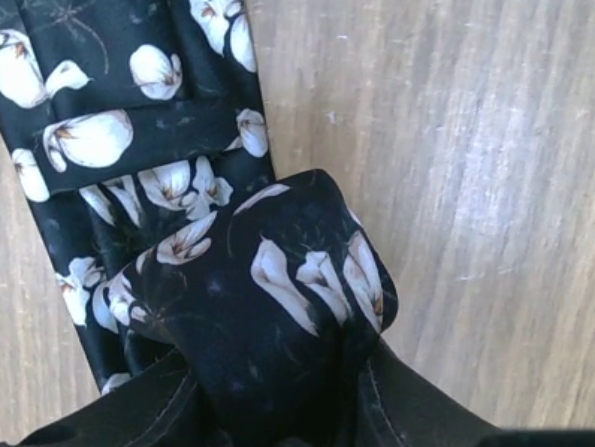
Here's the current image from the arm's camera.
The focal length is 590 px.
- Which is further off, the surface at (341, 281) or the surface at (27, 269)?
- The surface at (27, 269).
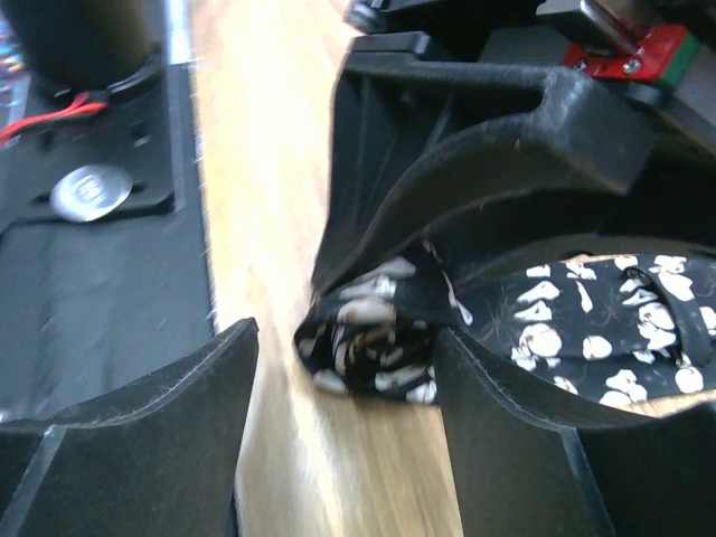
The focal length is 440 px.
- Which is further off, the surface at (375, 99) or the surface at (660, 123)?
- The surface at (375, 99).
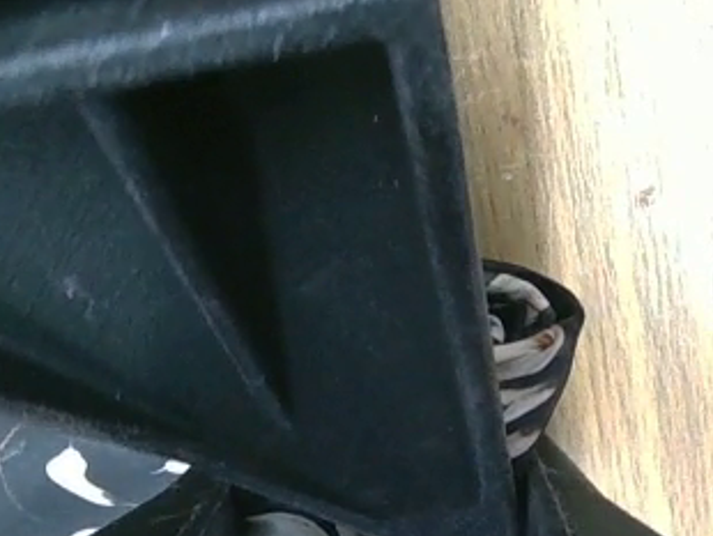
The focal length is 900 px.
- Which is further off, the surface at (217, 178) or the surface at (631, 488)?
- The surface at (631, 488).
